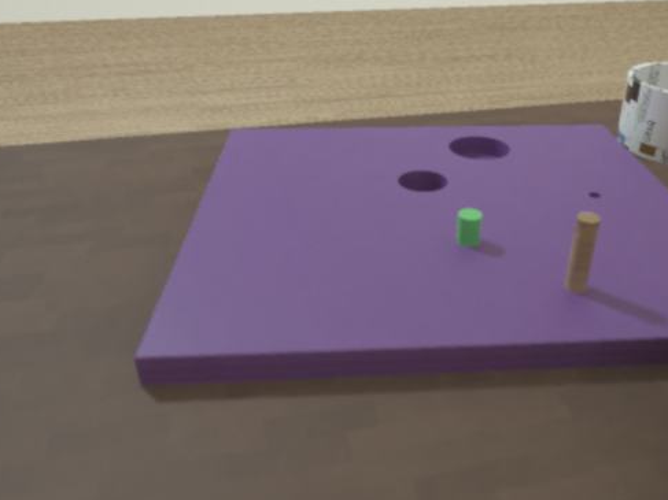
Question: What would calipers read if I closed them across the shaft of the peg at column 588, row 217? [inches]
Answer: 0.3 inches

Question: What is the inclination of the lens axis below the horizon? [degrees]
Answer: 32°

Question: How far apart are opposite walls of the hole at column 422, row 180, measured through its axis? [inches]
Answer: 1.0 inches

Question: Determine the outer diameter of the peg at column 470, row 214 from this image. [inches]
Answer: 0.4 inches

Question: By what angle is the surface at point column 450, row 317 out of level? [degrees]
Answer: 0°

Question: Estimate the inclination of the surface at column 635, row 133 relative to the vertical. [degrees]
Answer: 1°

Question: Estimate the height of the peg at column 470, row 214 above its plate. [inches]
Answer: 0.5 inches

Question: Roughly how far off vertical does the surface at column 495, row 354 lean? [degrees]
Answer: 0°

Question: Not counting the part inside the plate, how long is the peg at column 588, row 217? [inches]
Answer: 1.1 inches

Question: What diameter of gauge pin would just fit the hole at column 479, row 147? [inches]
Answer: 1.3 inches

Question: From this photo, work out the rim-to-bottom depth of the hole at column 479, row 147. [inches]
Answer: 0.4 inches

